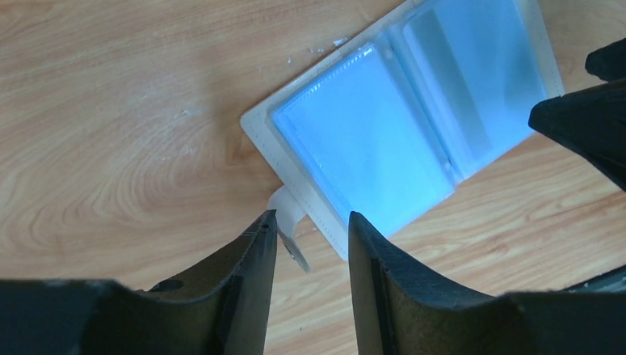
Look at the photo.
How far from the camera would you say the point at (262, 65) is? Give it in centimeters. Maybe 16.4 centimeters.
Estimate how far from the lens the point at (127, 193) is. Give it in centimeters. Somewhere near 16.9 centimeters.
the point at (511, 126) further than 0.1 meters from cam yes
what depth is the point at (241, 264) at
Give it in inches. Roughly 3.5 inches.
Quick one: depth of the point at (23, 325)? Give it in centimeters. Maybe 3.0 centimeters.
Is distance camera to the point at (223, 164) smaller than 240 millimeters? yes
